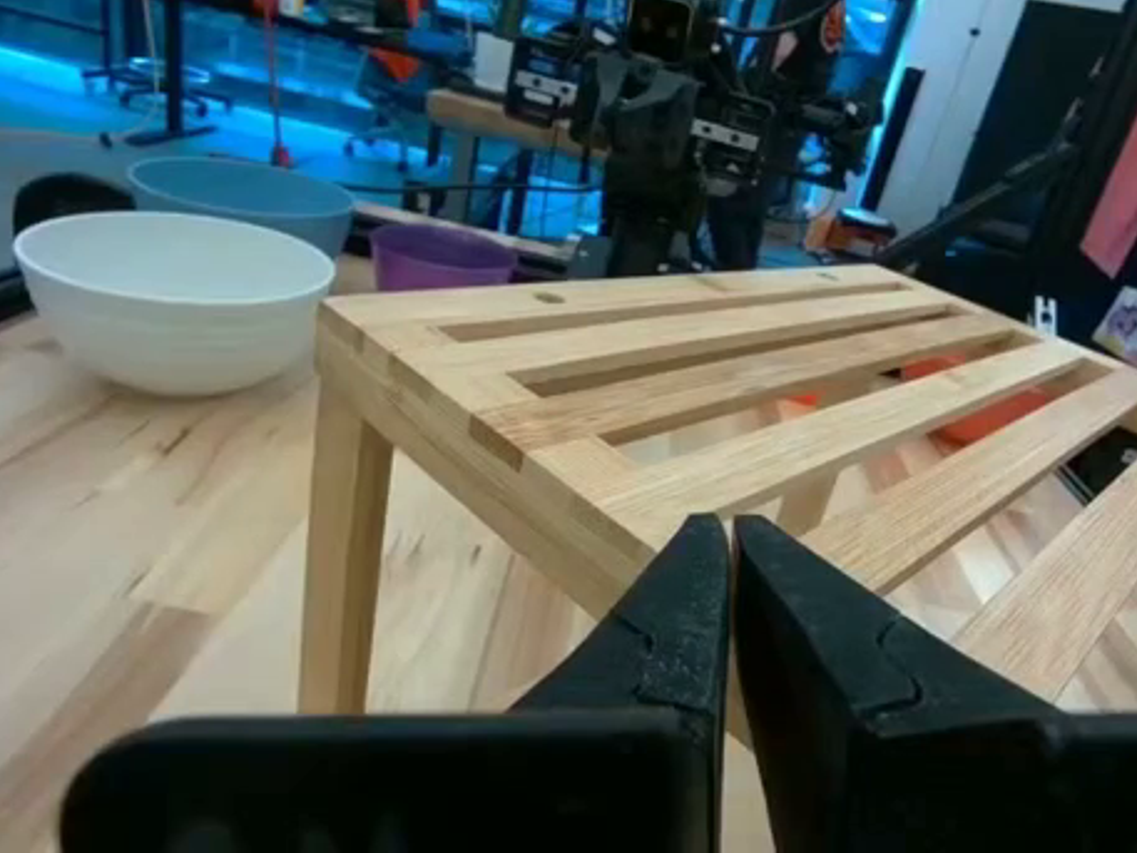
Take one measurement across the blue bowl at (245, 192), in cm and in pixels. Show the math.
Real span ≈ 16.0 cm
Opposite edges: (130, 169), (350, 222)
Span in pixels = √((350 − 130)² + (222 − 169)²) = 226 px
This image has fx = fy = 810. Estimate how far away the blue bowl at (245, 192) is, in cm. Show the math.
Depth = focal length × real span ÷ span in pixels = 810 × 16.0 ÷ 226 = 57.3 cm
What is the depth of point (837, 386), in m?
0.24
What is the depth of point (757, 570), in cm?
8.7
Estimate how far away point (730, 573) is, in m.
0.09
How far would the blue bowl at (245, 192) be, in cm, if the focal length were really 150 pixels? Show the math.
Depth = focal length × real span ÷ span in pixels = 150 × 16.0 ÷ 226 = 10.6 cm
